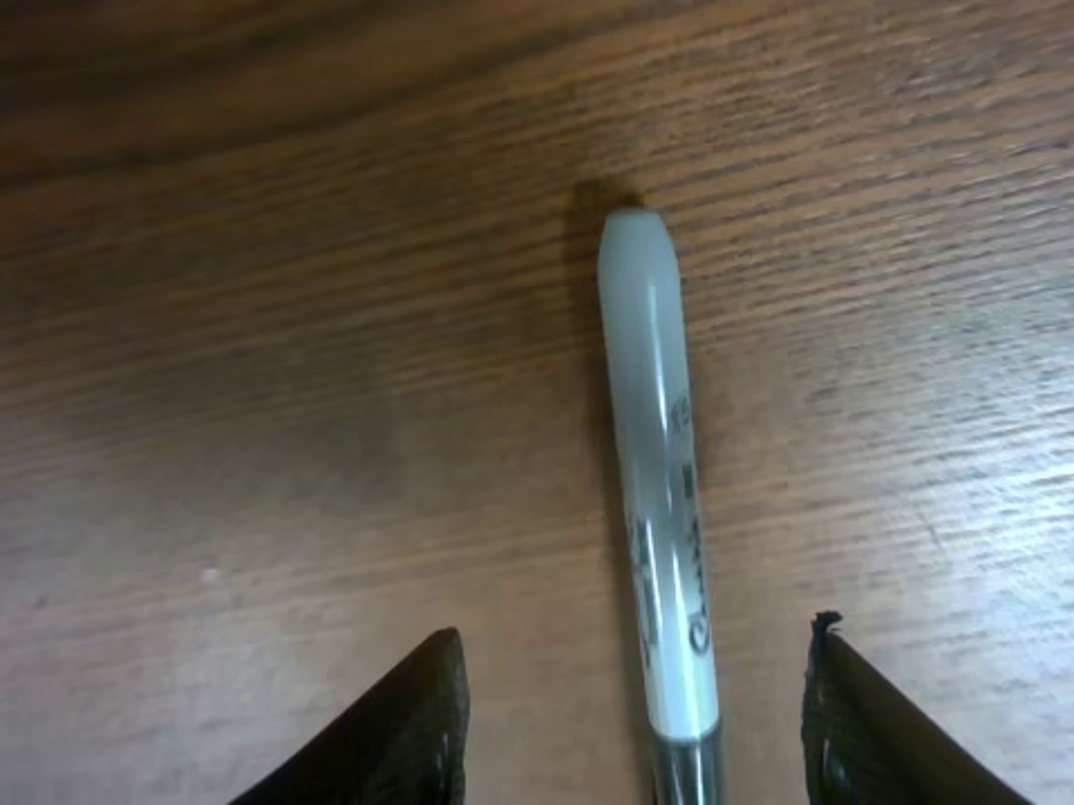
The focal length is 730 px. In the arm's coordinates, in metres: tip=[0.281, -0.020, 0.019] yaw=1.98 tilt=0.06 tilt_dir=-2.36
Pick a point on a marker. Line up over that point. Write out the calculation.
Marker: pixel (641, 311)
Spot straight below the gripper: (640, 582)
Offset right in the picture: about 0.000 m
Offset up in the picture: about 0.043 m
Picture right, in the arm's axes = (cos(yaw), sin(yaw)) = (cos(1.98), sin(1.98)) = (-0.398, 0.917)
Picture up, in the arm's axes = (-sin(yaw), cos(yaw)) = (-0.917, -0.398)
Move = offset right * picture right + offset up * picture up = 0.000 * (-0.398, 0.917) + 0.043 * (-0.917, -0.398) = (-0.039, -0.017) m
New position = tip + move = (0.281, -0.020) + (-0.039, -0.017) = (0.242, -0.037) m
Distance to move = sqrt((-0.039)^2 + (-0.017)^2) = 0.043 m
Lined up already (within 0.02 m)? 0.043 >= 0.02, so no
